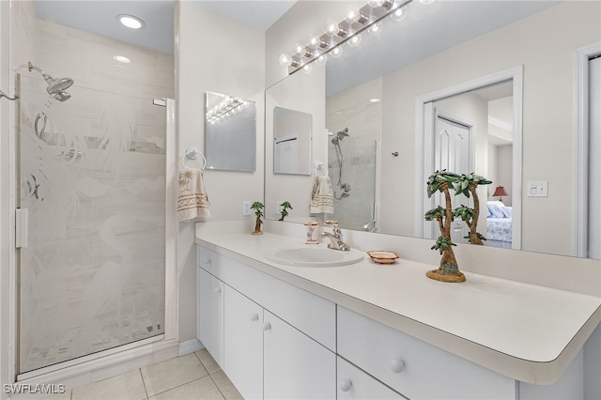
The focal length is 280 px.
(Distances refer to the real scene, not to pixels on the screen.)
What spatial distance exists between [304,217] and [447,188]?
1.06 meters

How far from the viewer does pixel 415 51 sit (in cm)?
125

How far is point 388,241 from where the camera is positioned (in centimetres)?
131

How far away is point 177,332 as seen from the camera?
6.35ft

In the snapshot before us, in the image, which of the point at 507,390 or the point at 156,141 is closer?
the point at 507,390

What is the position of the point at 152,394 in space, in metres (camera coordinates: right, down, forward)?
(-0.84, 1.10, 1.56)

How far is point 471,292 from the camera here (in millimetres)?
812

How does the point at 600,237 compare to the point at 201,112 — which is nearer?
the point at 600,237

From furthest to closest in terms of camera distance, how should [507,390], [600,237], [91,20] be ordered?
1. [91,20]
2. [600,237]
3. [507,390]

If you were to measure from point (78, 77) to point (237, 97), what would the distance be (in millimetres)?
1337

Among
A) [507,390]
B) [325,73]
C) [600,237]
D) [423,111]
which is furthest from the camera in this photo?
[325,73]

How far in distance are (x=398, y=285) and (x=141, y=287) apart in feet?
6.61

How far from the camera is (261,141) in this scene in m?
2.28

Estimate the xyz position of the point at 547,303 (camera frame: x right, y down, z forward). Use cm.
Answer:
(66, 28, 73)

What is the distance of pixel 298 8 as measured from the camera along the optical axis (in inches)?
78.8

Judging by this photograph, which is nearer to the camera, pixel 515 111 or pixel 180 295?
pixel 515 111

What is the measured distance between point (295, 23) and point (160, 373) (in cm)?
256

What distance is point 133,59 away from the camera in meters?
2.47

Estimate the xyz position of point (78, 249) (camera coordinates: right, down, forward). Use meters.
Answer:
(-1.58, 0.35, 1.96)

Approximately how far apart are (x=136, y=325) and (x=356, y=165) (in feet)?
6.34

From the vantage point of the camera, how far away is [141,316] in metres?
2.04

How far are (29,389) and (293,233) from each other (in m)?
1.72

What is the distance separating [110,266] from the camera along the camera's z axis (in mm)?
2061
